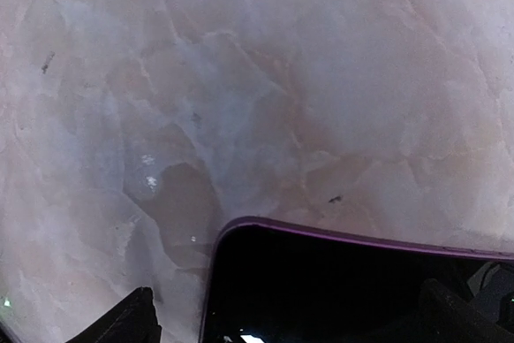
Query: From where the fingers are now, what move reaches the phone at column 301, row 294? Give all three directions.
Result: Right by 0.005 m, up by 0.000 m, forward by 0.005 m
